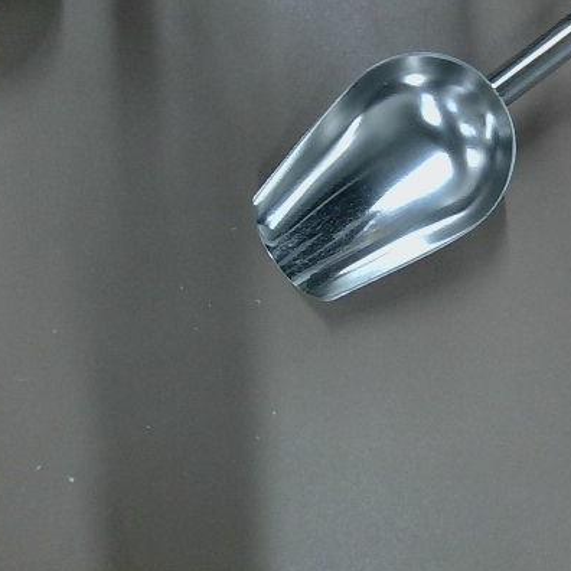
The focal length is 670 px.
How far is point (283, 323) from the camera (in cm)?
37.6
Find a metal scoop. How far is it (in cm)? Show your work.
Location: (407, 163)
Endpoints: (399, 55), (513, 168)
Size in the image = sqrt((513 - 399)^2 + (168 - 55)^2) = 161 px
Real size: about 8.2 cm
Distance from the camera = focal length * real size / size in the image = 670 * 8.2 / 161 = 34.1 cm
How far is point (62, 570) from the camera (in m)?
0.370
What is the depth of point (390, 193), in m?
0.357
